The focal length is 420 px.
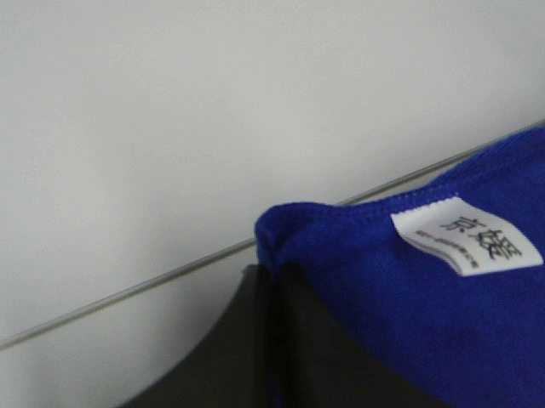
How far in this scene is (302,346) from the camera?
77mm

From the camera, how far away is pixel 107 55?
0.26 meters

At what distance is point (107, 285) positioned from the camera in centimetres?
18.3

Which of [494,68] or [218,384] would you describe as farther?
[494,68]

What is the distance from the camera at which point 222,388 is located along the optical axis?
0.06 meters

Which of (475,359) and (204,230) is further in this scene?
(204,230)

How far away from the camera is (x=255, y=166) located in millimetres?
220

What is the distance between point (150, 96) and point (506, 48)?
236 mm

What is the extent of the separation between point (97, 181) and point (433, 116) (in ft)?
0.62

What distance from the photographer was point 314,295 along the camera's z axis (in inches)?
3.86

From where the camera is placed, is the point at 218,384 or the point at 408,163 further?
the point at 408,163

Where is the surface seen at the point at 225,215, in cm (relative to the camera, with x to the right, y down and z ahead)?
(-2.2, 1.5, 20.3)

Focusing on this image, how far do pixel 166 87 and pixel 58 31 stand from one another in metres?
0.09

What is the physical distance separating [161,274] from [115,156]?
0.07 meters

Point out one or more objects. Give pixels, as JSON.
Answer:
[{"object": "white tag", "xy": [467, 237]}]

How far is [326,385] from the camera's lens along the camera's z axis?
6.4 centimetres

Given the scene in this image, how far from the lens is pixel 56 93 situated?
0.787 ft

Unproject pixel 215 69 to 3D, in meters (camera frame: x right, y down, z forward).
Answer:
(-0.034, -0.071, 0.258)
